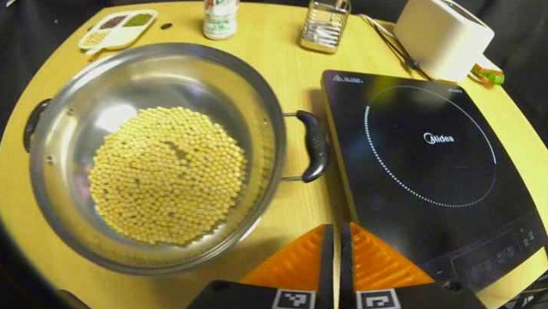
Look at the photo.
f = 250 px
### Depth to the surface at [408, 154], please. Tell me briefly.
Maybe 226 mm.

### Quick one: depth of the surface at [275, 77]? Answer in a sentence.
The depth is 367 mm.

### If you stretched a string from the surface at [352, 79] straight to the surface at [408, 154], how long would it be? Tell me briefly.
Best guess: 138 mm.

